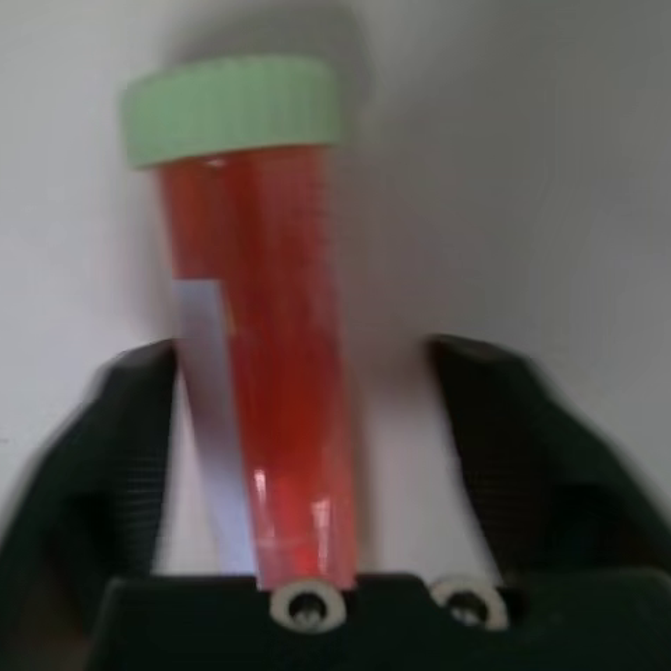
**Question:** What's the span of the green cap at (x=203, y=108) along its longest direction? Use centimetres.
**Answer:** Around 3.2 cm long.

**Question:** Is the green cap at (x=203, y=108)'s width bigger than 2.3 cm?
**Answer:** No

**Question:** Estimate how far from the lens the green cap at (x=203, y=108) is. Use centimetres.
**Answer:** Roughly 7.4 cm.

